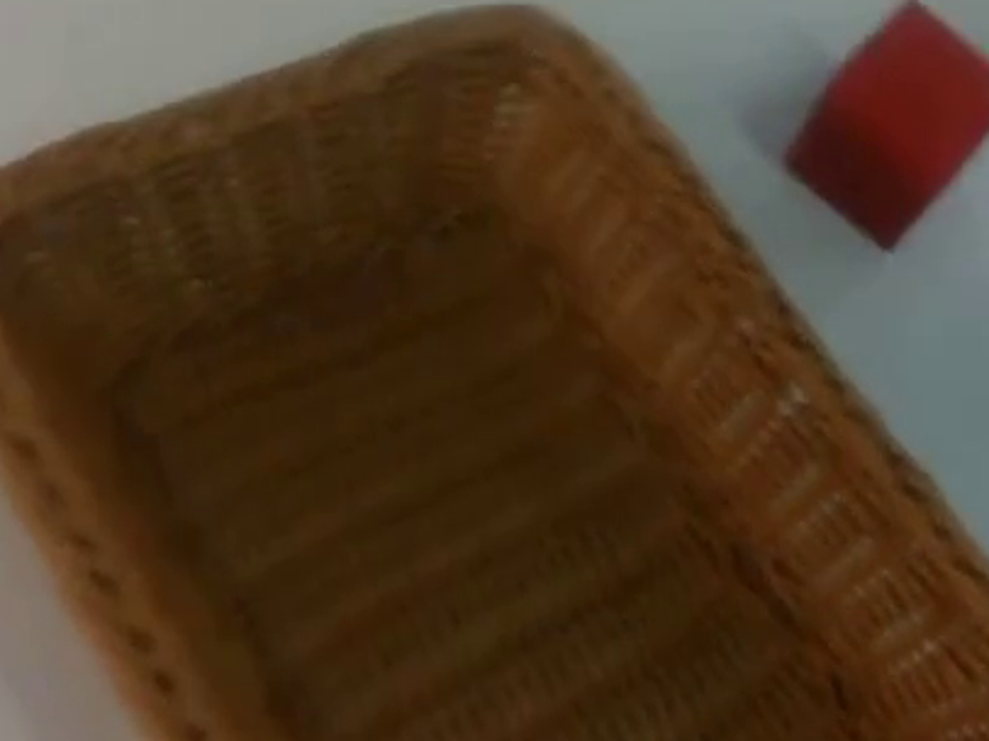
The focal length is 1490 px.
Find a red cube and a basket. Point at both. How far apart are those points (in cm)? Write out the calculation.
Red cube: at (900, 120), depth ≈ 48.0 cm
Basket: at (18, 337), depth ≈ 36.3 cm
Difference in the image plane ≈ 24.5 cm
Depth difference = 48.0 - 36.3 = 11.7 cm
Distance = √(difference in the image plane² + depth difference²) = √(24.5² + 11.7²) = 27.2 cm
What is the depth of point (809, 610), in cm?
43.1
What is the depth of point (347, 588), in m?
0.403
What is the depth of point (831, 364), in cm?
41.2
